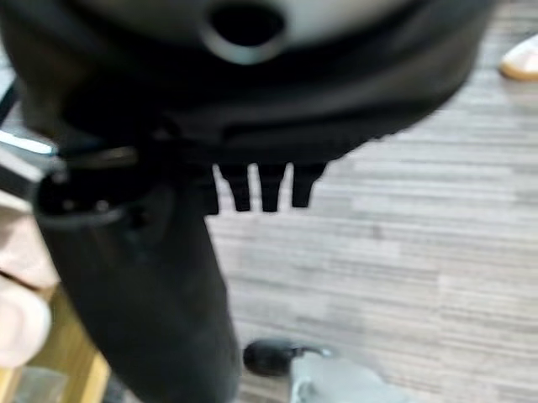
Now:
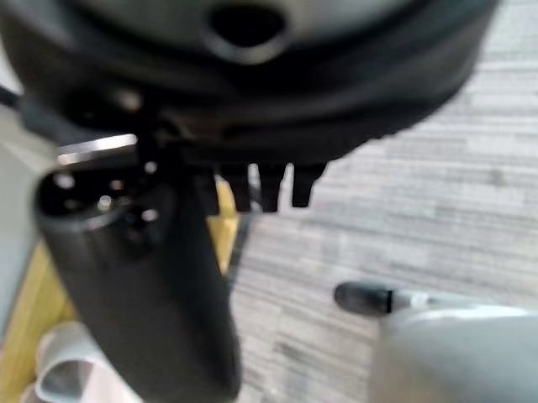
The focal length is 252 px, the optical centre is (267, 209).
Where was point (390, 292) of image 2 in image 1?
[294, 350]
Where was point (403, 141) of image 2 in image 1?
hidden
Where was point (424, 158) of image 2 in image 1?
[320, 214]
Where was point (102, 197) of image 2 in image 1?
moved
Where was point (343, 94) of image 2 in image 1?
on the gripper
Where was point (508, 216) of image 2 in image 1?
[388, 266]
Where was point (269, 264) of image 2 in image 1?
hidden
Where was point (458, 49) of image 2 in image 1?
on the gripper
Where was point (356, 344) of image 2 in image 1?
out of view
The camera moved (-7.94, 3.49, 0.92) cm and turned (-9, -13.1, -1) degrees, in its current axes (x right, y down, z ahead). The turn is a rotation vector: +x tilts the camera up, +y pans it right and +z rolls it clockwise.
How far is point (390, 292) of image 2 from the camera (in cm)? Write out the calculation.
Same point in image 1: (294, 350)
Lens distortion: small
With the camera's turn undone = (294, 350) rotated by (9, 13.1, 1) degrees = (349, 308)
Shift in x = 349 - 390 = -41 px
Pixels from centre = 349 - 267 = 82 px
Depth = (focal length × move right - pixels from centre × move ahead) / shift = (252 × (-7.94) - 82 × 0.92) / (-41) = (-2000.88 - 75.44) / (-41) = -2076.32 / (-41) = 50.6 cm
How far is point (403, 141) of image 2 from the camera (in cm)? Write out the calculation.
Same point in image 1: hidden, so can't triangulate
Estimated depth ≈ 58.1 cm
